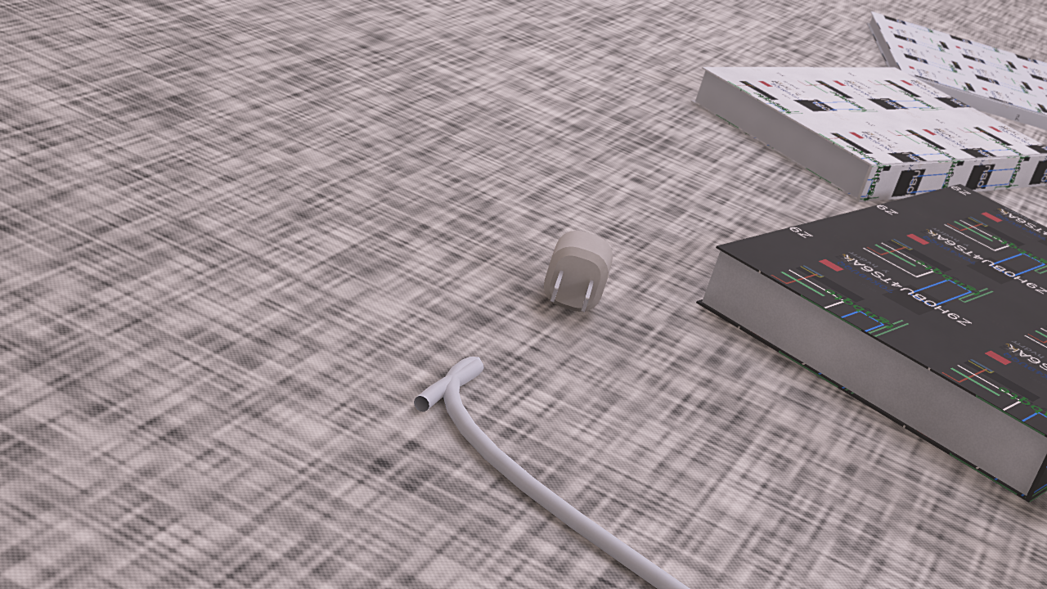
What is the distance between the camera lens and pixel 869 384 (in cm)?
65.8

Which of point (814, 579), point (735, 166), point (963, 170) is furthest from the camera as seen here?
point (963, 170)

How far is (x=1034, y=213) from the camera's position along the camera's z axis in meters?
0.96

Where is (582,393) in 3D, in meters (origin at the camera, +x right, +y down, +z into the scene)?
(0.022, 0.036, 0.601)

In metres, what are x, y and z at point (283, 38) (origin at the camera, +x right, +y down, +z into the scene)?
(-0.128, -0.136, 0.868)

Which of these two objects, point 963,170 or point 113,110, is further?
point 963,170

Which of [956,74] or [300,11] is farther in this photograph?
[956,74]

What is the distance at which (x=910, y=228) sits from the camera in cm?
78.3

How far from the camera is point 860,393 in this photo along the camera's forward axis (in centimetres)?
66.2

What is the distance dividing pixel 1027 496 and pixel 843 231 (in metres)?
0.17

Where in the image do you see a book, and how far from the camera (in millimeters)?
[872, 130], 939 millimeters

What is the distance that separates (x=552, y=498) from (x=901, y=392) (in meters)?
0.19

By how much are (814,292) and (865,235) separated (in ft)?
0.31

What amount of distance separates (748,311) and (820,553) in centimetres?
16.5

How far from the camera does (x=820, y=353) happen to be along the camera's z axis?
0.67 m

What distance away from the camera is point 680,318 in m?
0.68

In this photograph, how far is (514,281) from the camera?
2.206 feet

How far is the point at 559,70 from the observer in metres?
0.95
